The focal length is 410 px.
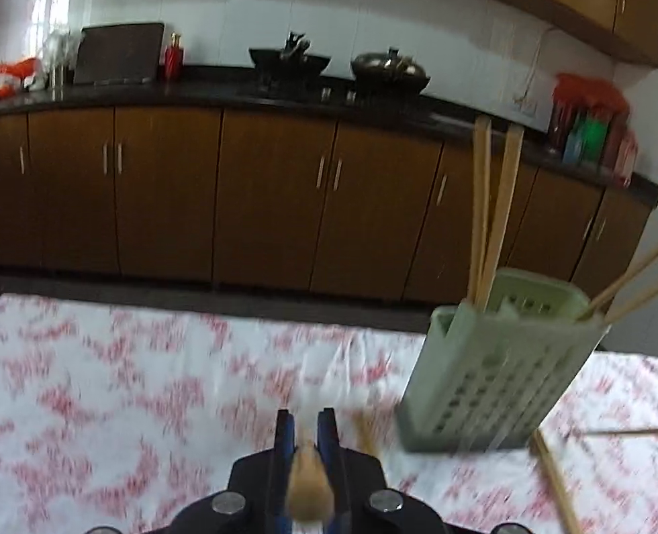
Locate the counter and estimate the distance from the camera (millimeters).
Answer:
(73,421), 259 millimeters

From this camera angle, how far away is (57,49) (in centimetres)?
141.0

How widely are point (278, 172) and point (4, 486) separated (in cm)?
127.4

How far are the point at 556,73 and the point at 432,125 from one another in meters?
1.048

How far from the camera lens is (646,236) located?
1.560 metres

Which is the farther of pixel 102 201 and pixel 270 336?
pixel 102 201

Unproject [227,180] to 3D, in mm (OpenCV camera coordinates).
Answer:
(-341, -302, 1362)

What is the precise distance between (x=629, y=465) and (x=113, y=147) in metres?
1.549

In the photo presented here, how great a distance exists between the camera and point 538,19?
163.4cm

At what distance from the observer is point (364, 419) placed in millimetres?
327

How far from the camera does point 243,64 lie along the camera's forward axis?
5.499ft

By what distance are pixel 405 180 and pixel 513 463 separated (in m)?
1.220

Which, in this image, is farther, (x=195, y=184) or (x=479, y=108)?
(x=479, y=108)

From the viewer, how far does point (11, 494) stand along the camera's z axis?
18.6cm

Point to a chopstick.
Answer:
(308, 482)

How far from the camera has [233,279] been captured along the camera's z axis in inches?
60.88

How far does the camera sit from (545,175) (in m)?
1.437

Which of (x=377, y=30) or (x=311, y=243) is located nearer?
(x=311, y=243)

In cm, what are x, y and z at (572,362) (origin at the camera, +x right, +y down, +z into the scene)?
(18.9, 6.7, 27.2)

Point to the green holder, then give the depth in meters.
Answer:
(493, 374), 0.267 meters
